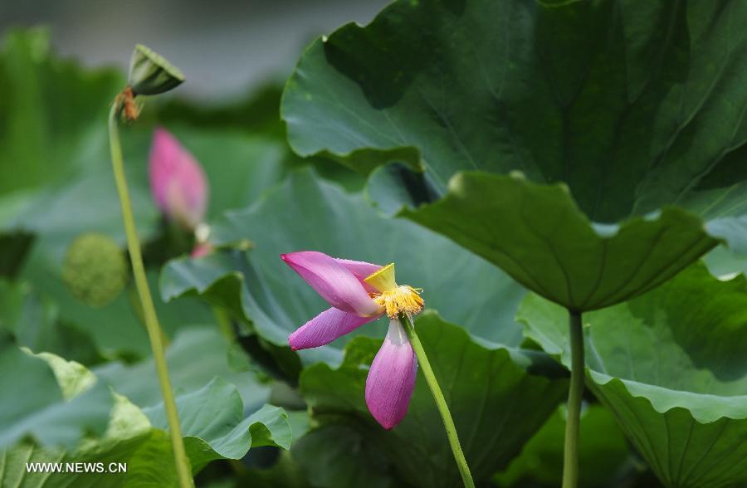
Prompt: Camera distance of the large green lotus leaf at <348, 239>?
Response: approx. 1.92m

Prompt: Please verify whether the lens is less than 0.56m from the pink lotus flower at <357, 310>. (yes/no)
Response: no

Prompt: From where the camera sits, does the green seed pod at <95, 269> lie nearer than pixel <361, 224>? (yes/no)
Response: no

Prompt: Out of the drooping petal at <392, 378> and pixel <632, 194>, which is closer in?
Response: the drooping petal at <392, 378>

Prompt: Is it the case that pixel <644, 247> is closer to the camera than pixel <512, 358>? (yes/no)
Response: yes

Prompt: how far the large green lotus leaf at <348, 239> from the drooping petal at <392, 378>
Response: approx. 0.63m

